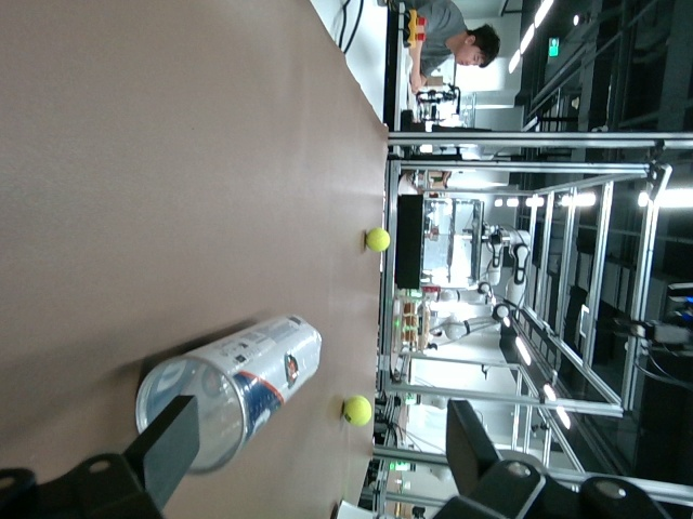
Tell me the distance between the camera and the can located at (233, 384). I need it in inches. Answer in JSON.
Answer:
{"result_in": 10.4}
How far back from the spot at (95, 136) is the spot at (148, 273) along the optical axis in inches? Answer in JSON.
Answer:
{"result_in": 1.9}
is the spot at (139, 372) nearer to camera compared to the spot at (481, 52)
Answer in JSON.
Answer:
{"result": true}
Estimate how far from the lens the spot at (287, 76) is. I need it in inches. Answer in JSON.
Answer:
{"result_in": 19.9}
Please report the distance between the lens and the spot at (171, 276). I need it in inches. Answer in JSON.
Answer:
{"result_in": 11.8}
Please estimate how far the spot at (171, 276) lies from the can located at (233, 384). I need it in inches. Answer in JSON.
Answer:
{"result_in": 3.7}
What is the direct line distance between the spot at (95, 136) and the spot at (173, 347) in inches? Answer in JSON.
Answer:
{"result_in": 6.1}
